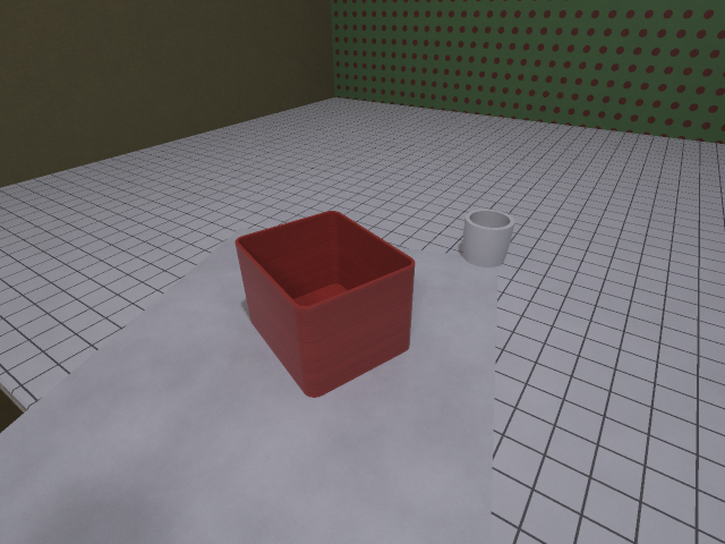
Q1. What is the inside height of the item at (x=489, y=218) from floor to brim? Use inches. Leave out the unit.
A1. 1.5

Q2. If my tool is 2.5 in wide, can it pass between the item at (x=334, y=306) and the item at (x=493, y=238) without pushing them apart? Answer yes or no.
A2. Yes

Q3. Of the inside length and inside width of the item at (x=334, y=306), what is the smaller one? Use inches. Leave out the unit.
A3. 3.7

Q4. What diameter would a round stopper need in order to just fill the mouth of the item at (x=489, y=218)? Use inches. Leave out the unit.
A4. 1.6

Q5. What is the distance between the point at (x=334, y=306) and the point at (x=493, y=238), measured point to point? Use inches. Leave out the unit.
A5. 8.8

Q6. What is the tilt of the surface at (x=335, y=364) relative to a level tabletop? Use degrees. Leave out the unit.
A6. 90

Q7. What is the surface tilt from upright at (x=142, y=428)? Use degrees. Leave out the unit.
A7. 90

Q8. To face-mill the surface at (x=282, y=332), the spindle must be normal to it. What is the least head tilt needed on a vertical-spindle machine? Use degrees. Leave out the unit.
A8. 90

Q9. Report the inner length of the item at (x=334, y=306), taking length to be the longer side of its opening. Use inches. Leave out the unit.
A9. 4.5

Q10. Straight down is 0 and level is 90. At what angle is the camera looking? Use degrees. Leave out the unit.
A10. 57

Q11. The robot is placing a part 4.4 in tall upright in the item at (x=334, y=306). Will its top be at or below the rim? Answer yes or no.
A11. No

